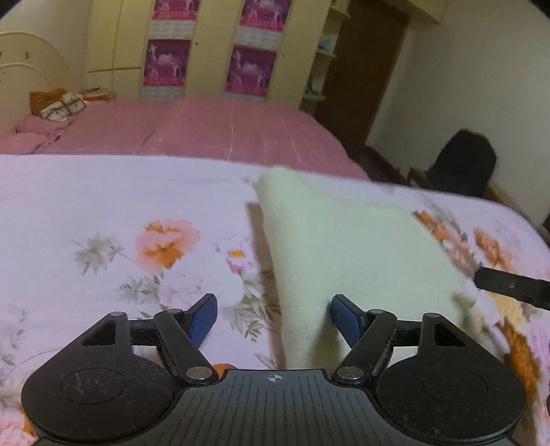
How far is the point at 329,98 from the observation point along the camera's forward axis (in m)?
2.566

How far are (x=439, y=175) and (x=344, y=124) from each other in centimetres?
135.3

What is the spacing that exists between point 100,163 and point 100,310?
0.212 m

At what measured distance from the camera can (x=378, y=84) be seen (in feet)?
8.277

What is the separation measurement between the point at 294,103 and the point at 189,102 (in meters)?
1.091

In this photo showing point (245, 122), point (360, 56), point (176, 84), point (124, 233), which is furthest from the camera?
point (360, 56)

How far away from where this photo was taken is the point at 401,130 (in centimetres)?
270.3

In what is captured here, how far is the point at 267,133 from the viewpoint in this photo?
1.227m

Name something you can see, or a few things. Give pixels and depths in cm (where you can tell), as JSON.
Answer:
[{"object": "cream folded cloth", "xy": [358, 254]}, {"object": "yellow wardrobe", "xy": [206, 51], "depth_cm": 163.8}, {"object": "pink bed", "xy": [206, 130], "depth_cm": 108.6}, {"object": "floral sheet", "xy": [103, 213], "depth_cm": 19.6}, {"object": "dark chair", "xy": [464, 161], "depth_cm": 170.7}]

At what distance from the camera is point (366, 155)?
10.233 ft

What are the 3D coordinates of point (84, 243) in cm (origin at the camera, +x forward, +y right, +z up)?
(16.5, -15.3, -0.4)

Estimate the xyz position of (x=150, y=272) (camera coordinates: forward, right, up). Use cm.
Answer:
(16.5, -8.8, -2.4)

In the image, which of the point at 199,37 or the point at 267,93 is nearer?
the point at 199,37

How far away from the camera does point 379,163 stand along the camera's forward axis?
3.027m

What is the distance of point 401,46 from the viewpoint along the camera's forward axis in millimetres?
2213

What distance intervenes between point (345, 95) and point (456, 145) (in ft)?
4.591

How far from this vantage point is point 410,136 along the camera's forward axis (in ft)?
8.426

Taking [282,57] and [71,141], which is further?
[282,57]
